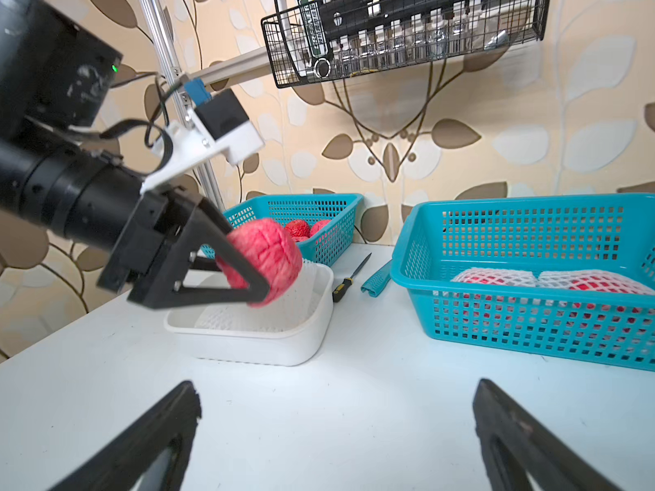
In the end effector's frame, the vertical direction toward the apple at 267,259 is down.
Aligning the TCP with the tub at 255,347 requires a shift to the left.
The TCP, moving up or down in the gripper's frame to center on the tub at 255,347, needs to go 19.1 cm down.
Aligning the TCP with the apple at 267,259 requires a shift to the left.
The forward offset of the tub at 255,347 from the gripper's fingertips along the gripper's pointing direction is 20.2 cm.
